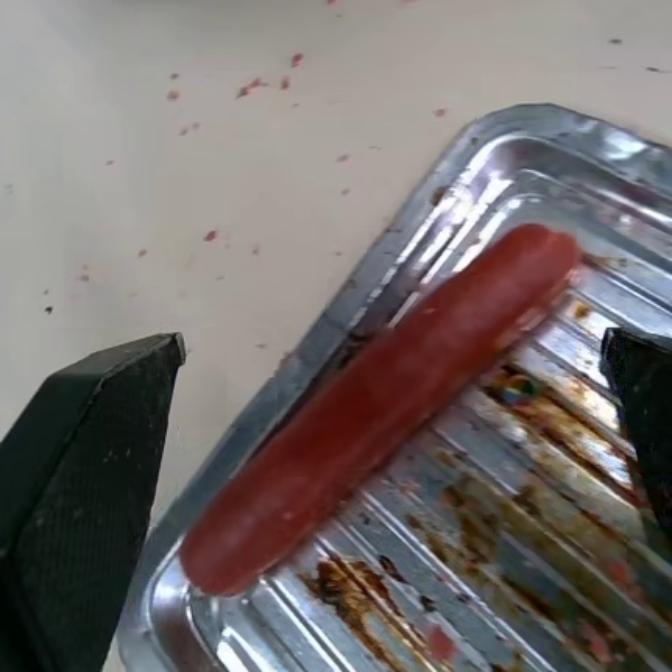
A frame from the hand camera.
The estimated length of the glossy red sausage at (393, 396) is 4 inches.
